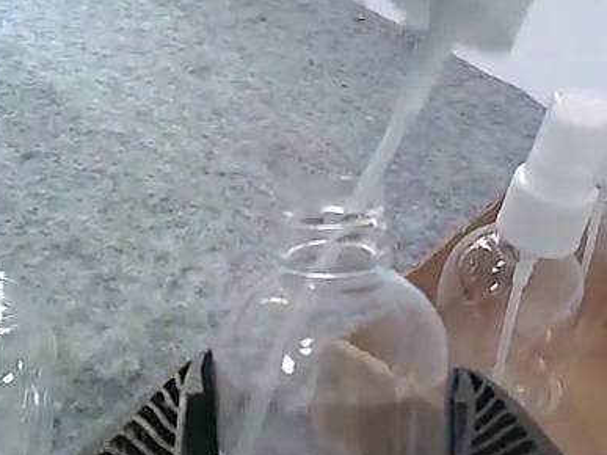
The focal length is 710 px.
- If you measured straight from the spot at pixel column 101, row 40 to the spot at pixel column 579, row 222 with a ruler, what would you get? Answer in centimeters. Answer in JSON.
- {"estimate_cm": 36.6}
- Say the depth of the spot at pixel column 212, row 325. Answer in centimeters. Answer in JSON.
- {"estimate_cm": 28.6}
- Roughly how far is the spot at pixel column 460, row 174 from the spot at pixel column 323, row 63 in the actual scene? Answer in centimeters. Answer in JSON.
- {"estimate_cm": 14.4}
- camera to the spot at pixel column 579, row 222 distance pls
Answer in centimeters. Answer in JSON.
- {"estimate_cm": 18.4}
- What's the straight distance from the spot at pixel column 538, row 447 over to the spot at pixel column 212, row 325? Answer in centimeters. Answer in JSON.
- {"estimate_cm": 20.0}
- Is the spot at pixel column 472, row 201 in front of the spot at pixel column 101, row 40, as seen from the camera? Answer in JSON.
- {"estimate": true}
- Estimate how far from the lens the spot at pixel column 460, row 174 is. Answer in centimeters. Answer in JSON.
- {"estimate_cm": 41.4}
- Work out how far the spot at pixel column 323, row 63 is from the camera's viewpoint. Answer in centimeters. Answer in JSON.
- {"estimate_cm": 50.0}
